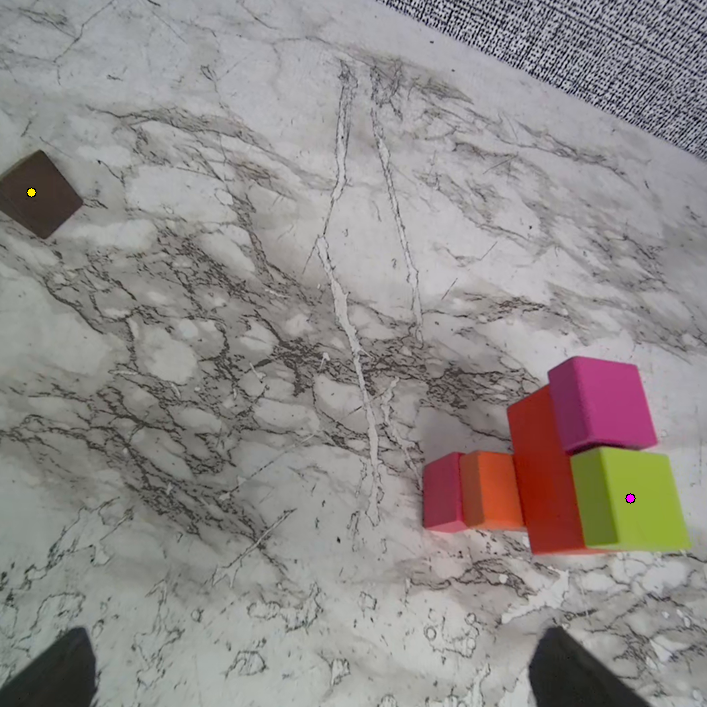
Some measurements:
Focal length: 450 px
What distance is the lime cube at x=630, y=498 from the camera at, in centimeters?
14.9 cm.
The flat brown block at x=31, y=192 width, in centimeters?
3.2 cm.
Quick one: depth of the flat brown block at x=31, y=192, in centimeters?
21.7 cm.
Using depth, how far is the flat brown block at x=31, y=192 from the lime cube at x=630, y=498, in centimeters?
27.9 cm.
